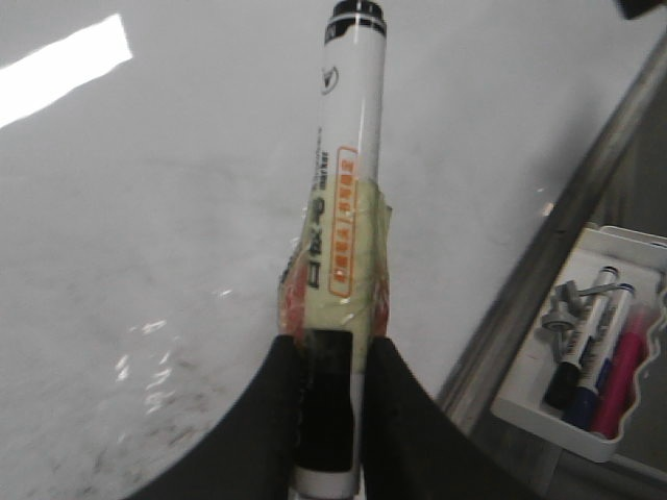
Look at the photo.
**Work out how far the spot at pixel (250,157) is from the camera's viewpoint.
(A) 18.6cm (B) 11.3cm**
(A)

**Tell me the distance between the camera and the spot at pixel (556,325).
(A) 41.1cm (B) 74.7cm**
(A)

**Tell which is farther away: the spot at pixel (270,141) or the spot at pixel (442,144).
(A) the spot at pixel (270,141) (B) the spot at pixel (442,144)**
(B)

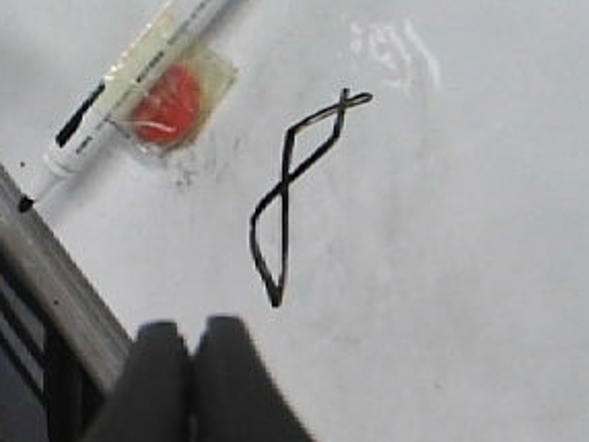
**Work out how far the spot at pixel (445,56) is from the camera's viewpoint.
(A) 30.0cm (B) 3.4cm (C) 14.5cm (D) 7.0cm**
(A)

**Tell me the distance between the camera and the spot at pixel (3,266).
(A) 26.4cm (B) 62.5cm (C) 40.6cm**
(C)

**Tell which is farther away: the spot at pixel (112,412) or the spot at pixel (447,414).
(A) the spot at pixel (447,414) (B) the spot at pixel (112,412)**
(A)

